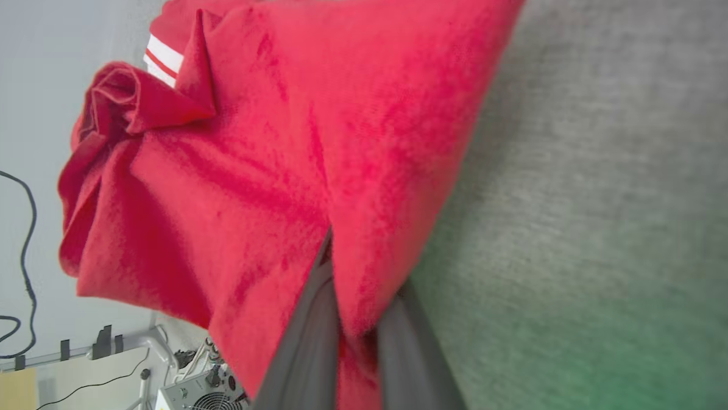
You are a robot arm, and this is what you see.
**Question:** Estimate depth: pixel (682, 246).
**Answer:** Roughly 6.4 centimeters.

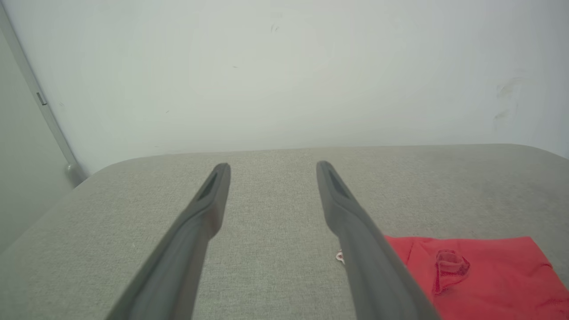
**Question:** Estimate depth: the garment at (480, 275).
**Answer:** Roughly 21.1 centimeters.

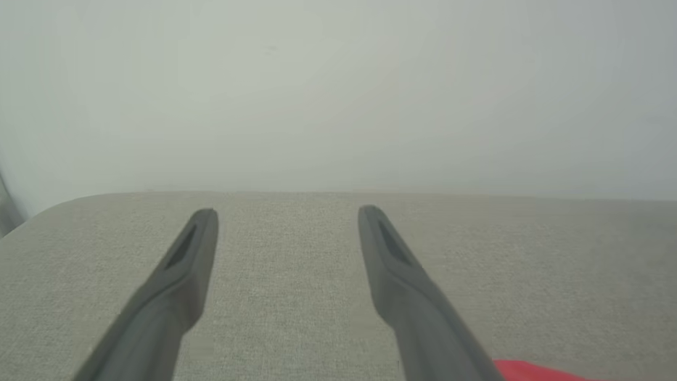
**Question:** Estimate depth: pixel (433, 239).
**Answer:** Roughly 37.5 centimeters.

